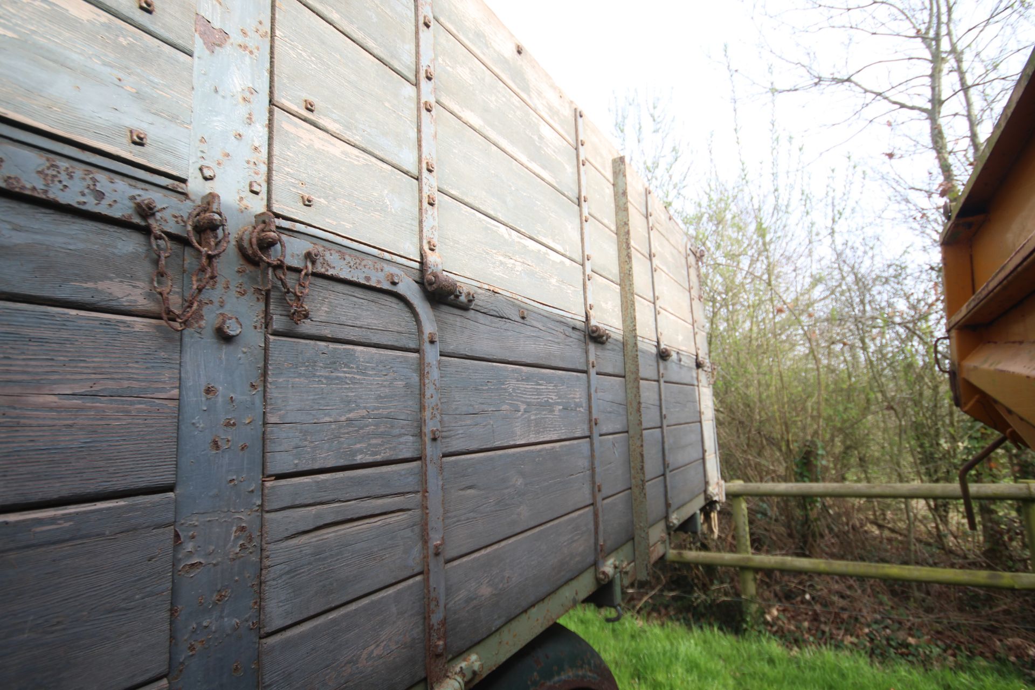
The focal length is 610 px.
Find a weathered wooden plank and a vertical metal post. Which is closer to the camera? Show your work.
Weathered wooden plank: at (387, 406), depth: about 89.8 cm
Vertical metal post: at (591, 344), depth: about 154.9 cm
Depths: 89.8 < 154.9
Closer: weathered wooden plank
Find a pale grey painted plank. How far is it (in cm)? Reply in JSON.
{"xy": [501, 115], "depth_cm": 127.2}
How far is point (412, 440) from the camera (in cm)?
93.2
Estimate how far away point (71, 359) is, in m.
0.61
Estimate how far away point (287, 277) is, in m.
0.77
